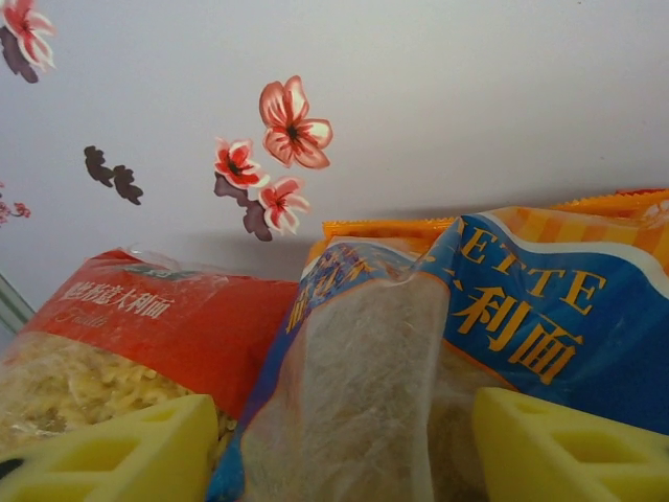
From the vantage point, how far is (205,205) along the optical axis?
14.73 inches

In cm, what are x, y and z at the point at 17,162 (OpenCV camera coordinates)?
(-33.2, -9.2, 41.7)

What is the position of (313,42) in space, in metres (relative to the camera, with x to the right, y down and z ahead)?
(-0.016, -0.135, 0.261)

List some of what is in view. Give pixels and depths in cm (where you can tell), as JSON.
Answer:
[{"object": "red bag", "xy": [127, 335], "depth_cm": 17.2}, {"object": "blue bag", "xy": [366, 377]}]

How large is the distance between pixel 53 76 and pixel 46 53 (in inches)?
0.71

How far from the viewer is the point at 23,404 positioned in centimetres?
15.9

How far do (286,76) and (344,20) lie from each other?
5.5 cm

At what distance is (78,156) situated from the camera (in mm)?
385

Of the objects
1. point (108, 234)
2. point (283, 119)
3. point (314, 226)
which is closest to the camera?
point (283, 119)

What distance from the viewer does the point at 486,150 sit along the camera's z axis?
0.266 meters

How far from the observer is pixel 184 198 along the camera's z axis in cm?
37.7

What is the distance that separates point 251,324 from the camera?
177 mm

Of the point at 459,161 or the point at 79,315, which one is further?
the point at 459,161

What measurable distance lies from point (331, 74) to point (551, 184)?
16.2 cm

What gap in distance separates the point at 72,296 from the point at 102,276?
17 millimetres

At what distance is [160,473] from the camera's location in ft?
0.220

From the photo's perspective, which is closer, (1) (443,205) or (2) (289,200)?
(1) (443,205)

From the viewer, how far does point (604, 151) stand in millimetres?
244
